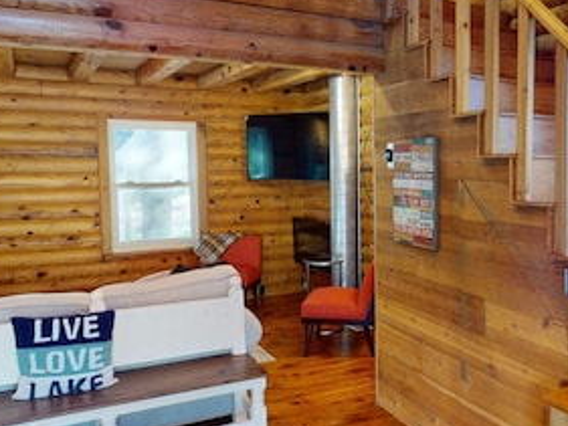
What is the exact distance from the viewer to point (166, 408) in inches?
140

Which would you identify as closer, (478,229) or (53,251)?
(478,229)

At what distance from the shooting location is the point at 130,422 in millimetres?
3540

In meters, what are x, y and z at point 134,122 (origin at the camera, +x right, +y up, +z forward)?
(-1.49, 0.95, 7.00)

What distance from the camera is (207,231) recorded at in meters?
7.29

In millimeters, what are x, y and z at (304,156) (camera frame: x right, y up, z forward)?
(240, 599, 6695)

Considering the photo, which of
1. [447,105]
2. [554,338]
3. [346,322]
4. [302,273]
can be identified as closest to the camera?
[554,338]

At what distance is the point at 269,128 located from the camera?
23.0 ft

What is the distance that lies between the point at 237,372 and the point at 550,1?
280 centimetres

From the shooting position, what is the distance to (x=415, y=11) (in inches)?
124

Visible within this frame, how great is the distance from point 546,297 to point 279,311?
4.51m

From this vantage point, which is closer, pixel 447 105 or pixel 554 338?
pixel 554 338

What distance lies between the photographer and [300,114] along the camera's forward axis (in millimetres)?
6754

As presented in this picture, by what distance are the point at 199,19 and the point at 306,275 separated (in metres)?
4.34

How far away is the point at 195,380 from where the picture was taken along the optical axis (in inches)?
132

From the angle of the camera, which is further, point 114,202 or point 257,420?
point 114,202

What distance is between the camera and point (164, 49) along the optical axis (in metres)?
3.16

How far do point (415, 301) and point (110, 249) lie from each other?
432cm

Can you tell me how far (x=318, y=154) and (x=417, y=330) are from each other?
338 cm

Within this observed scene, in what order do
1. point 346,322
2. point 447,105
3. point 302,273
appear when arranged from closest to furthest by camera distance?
point 447,105
point 346,322
point 302,273

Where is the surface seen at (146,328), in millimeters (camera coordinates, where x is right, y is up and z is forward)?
(-682, -600, 3499)

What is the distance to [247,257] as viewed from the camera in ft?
22.3

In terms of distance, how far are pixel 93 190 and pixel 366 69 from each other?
4.17m
